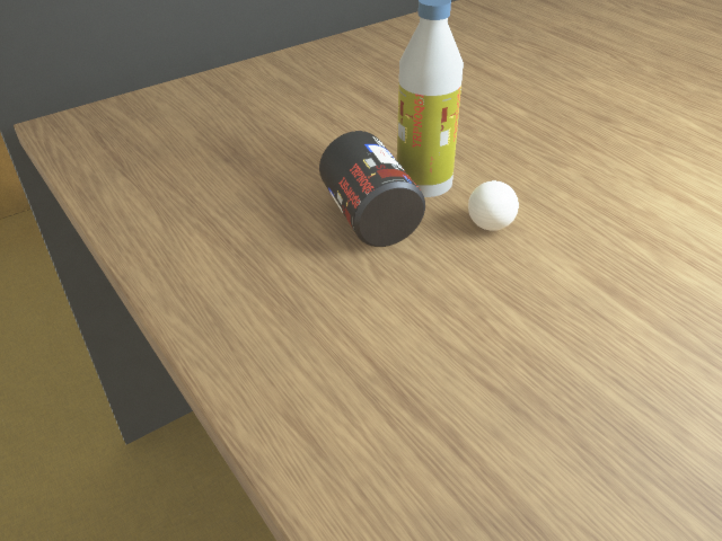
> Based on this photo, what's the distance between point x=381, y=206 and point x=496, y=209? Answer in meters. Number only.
0.114
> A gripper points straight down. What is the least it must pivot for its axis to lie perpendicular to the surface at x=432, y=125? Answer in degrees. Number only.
90
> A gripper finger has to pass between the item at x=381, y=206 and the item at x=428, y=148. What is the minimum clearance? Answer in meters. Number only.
0.012
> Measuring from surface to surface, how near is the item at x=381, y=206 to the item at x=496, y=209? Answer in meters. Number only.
0.048
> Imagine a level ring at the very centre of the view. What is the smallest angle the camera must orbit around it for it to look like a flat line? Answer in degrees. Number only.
41
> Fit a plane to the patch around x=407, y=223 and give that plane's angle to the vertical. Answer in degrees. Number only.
0
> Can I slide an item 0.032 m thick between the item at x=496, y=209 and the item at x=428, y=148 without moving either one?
Yes
